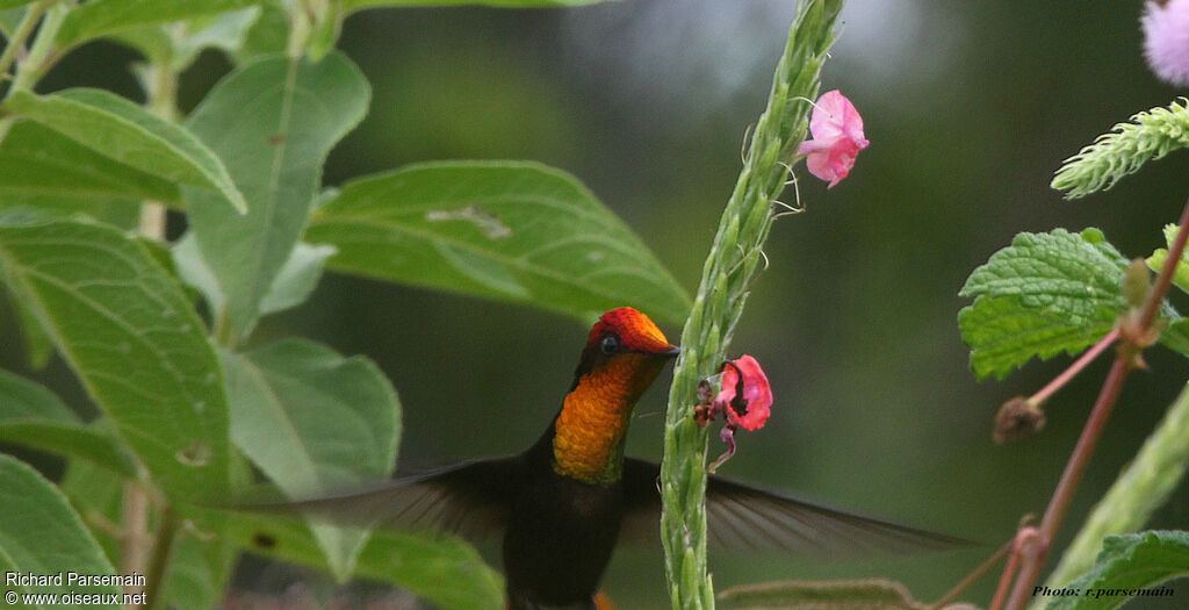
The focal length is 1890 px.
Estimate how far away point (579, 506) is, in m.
0.341
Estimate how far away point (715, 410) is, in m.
0.244
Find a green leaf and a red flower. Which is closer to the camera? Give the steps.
Green leaf: pixel (496, 237), depth: about 37.8 cm
Red flower: pixel (735, 402), depth: about 25.3 cm
Compare the depths: 25.3 < 37.8
Closer: red flower
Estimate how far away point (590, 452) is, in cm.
32.8
